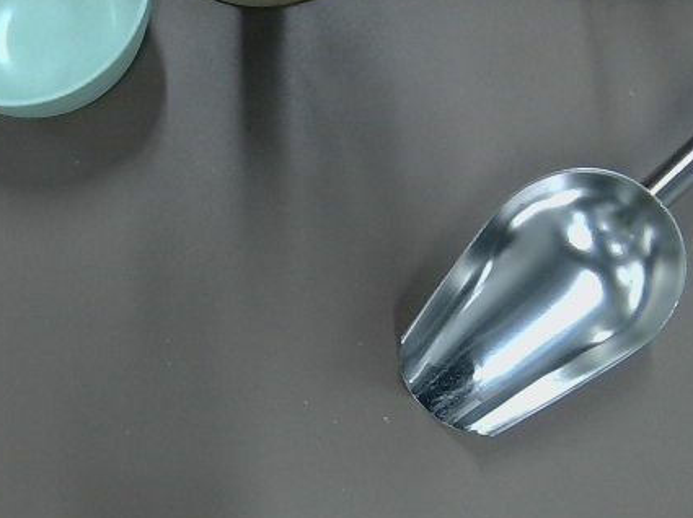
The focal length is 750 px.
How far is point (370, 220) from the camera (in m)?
0.41
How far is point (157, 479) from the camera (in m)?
0.41
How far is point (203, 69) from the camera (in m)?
0.43
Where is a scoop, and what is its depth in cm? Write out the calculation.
Pixel: (569, 280)
Edge pixels: (565, 172), (661, 326)
Apparent span = √((661 - 565)² + (326 - 172)²) = 181 px
True span ≈ 9.0 cm
Depth = focal length · true span / apparent span = 750 · 9.0 / 181 = 37.3 cm
